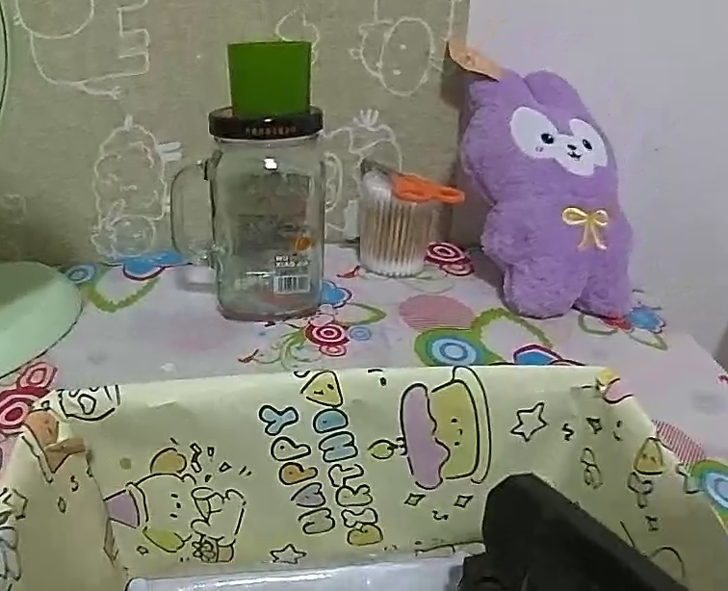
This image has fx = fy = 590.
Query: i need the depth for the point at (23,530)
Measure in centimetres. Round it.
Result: The point at (23,530) sits about 12 centimetres away.
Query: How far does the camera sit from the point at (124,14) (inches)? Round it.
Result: Estimated at 16 inches.
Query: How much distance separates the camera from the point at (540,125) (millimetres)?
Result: It's about 451 millimetres away.
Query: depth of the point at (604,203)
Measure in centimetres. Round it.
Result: Looks like 44 centimetres.
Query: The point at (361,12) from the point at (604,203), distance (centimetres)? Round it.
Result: Just about 25 centimetres.
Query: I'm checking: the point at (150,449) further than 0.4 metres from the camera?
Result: no
